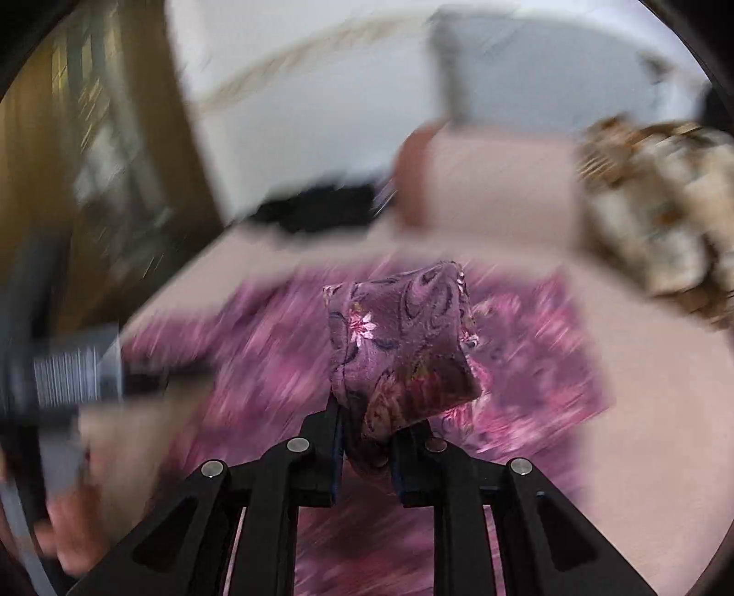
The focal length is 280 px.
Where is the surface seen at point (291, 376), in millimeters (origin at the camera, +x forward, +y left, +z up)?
(317, 81, -70)

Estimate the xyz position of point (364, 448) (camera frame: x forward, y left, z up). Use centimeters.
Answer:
(9.6, -0.1, -4.8)

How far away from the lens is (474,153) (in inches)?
18.62

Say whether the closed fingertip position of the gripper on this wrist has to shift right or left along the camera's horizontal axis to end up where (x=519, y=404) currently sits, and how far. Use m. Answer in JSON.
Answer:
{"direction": "right", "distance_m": 0.144}

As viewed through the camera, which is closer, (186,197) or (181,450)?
(181,450)

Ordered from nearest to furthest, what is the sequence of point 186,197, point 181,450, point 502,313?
point 181,450 < point 502,313 < point 186,197

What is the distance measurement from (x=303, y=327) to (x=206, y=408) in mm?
164

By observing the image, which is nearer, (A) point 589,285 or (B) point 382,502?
(B) point 382,502

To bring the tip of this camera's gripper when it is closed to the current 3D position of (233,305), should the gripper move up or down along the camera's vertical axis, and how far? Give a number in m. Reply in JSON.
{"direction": "up", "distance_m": 0.052}

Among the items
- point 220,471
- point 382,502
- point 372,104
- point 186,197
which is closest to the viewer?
point 220,471

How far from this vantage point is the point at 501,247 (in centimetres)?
49.3

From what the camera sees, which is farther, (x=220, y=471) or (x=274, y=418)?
(x=274, y=418)

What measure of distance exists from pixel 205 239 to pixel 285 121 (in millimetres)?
593

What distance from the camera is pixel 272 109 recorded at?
0.767m

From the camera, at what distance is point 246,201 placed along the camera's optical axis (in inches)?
43.07

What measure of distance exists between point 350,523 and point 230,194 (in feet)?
4.241

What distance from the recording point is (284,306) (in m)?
0.406

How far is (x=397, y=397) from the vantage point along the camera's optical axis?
82 mm

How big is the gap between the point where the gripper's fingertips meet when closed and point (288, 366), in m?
0.218

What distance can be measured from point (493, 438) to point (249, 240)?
70.1cm

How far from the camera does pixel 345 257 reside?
53.4 centimetres

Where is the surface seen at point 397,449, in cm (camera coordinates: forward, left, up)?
(8.2, -1.1, -4.2)

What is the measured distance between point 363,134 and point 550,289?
69.8cm

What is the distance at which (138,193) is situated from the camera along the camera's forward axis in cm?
72.0

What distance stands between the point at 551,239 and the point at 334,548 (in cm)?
57.4

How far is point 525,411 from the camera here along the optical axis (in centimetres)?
21.6

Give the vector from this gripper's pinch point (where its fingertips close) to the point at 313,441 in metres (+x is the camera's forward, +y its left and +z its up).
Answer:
(-0.046, 0.016, -0.003)
